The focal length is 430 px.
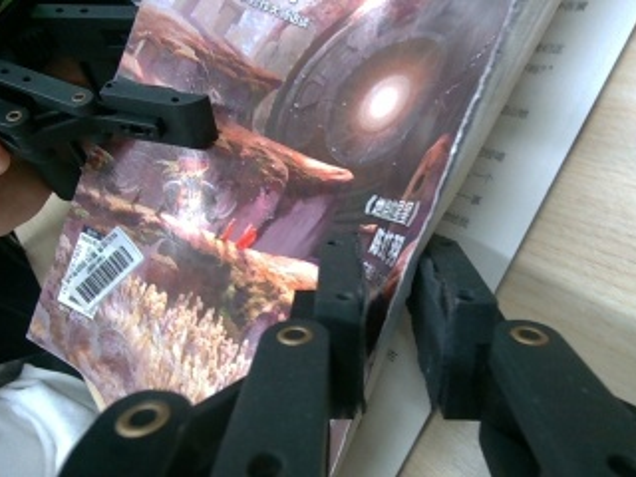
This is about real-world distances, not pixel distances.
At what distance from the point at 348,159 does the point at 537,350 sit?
8.7cm

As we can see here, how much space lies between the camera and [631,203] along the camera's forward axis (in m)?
0.10

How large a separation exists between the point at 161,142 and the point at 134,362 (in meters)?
0.09

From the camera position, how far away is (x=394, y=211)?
108mm

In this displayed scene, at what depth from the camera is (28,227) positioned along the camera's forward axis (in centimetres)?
35.0

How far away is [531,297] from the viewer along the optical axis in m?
0.10

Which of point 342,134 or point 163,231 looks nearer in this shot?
point 342,134

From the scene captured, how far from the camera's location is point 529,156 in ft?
0.38

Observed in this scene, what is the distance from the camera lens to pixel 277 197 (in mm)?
160

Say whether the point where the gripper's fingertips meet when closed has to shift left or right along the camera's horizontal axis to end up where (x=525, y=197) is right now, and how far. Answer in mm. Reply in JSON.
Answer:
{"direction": "right", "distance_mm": 39}

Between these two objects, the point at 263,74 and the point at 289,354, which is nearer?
the point at 289,354

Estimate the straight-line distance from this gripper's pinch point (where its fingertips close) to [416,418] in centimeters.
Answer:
4.4

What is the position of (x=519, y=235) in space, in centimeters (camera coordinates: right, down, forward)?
(5.3, -0.1, 11.1)

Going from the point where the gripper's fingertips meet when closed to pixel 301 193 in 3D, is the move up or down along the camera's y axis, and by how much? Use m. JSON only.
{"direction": "up", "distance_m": 0.022}

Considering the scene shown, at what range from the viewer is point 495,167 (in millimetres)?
114

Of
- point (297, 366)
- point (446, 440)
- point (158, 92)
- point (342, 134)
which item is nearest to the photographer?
point (297, 366)

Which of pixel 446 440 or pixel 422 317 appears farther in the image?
pixel 446 440

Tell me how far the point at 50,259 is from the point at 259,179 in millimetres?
212

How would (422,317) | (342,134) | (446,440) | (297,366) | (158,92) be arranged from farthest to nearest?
(158,92), (342,134), (446,440), (422,317), (297,366)

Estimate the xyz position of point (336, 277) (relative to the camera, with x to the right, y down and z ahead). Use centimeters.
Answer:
(0.4, 0.7, 8.3)

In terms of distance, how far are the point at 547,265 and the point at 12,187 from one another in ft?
0.84

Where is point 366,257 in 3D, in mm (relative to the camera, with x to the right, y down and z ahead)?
(13, 5, 109)

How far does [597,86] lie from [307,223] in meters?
0.09

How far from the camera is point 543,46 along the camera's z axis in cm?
11.4

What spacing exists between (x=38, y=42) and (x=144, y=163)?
7.4cm

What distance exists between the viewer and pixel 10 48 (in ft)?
0.63

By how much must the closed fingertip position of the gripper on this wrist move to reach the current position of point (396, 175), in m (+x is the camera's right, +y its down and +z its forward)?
(0.005, -0.023, 0.003)
